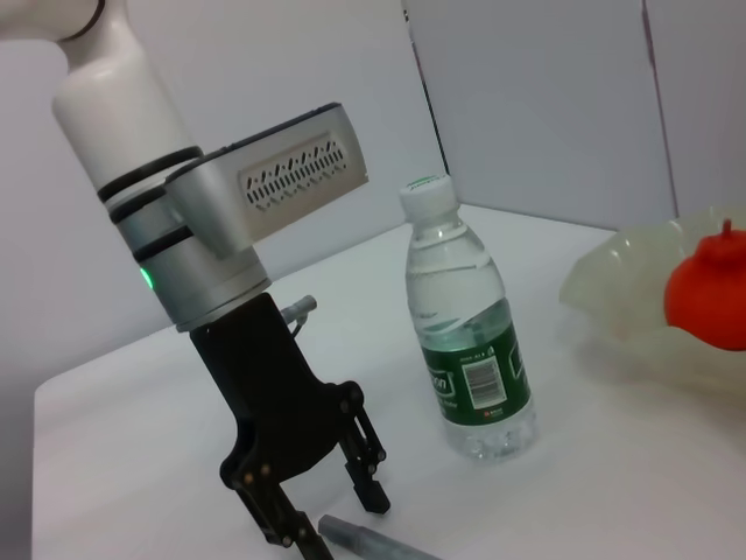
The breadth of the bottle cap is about 3 cm.
